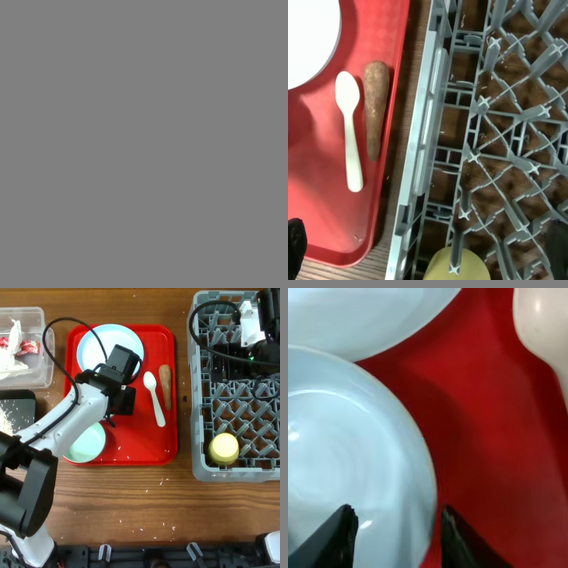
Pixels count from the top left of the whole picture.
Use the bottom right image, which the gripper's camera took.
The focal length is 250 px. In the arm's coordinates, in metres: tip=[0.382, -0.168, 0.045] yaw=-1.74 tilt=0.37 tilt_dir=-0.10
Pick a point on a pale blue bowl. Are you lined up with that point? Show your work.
Pale blue bowl: at (289, 459)
Where the gripper would land: (398, 493)
Gap right in the image ≈ -0.055 m
Gap up in the image ≈ 0.015 m
Image right, in the arm's axes = (cos(yaw), sin(yaw)) = (cos(-1.74), sin(-1.74)) = (-0.168, -0.986)
Image up, in the arm's axes = (-sin(yaw), cos(yaw)) = (0.986, -0.168)
Move = gap right × image right + gap up × image up = -0.055 × (-0.168, -0.986) + 0.015 × (0.986, -0.168) = (0.024, 0.052) m
New position = tip + move = (0.382, -0.168) + (0.024, 0.052) = (0.406, -0.116) m
Distance to move = √(0.024² + 0.052²) = 0.057 m
Lined up (within 0.02 m)? 0.057 ≥ 0.02, so no
